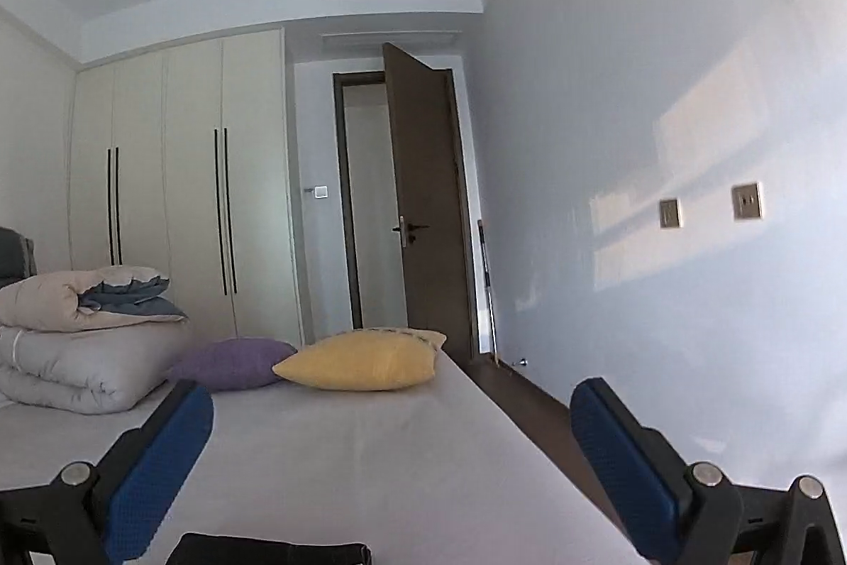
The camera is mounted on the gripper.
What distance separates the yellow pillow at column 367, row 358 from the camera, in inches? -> 43.9
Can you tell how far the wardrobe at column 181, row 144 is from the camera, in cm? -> 264.6
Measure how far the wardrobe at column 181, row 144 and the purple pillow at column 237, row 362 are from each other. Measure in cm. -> 198.5
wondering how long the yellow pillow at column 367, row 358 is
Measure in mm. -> 409
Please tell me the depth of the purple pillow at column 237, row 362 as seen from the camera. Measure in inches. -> 48.2
